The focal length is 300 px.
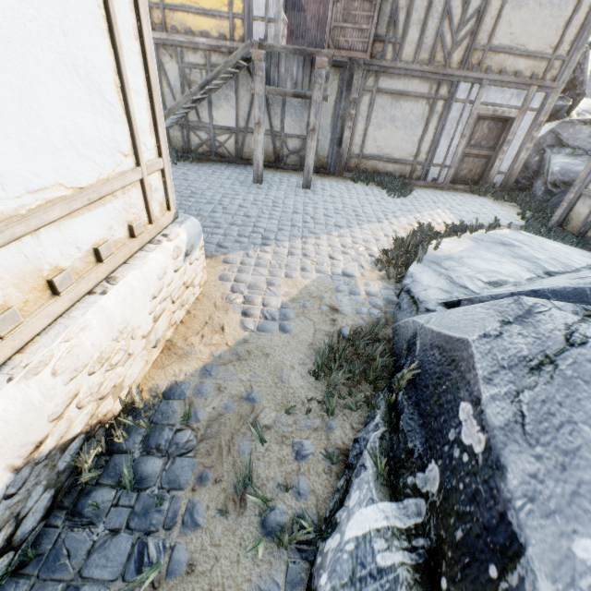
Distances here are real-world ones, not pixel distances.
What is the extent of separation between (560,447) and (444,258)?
3.90 meters

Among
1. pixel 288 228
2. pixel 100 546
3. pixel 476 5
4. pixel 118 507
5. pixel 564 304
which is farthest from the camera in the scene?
pixel 476 5

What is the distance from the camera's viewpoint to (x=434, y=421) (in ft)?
7.60

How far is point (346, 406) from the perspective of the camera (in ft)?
9.53

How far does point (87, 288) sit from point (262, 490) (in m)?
2.08

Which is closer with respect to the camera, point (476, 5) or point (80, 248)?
point (80, 248)

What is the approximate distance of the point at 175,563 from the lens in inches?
73.9

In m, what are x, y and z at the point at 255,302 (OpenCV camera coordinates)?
(-0.55, 0.10, 4.07)

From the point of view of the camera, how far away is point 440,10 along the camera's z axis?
7.46m

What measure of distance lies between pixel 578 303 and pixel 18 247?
4223 mm

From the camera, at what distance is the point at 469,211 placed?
325 inches

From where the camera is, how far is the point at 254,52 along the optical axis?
251 inches

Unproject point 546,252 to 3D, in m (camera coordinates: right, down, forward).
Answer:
(4.50, -0.77, 5.31)

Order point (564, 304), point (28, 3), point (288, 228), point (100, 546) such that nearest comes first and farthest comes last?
point (28, 3), point (100, 546), point (564, 304), point (288, 228)

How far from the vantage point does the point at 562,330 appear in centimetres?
200

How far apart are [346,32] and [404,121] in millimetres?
2817

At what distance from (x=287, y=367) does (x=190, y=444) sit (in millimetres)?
1188

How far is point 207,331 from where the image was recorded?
353cm

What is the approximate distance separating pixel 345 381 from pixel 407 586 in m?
1.63

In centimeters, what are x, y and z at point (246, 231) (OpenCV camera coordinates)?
(-97, -126, 582)

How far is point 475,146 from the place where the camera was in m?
9.30

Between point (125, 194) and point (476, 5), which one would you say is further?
point (476, 5)

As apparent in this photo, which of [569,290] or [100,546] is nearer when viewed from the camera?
[100,546]
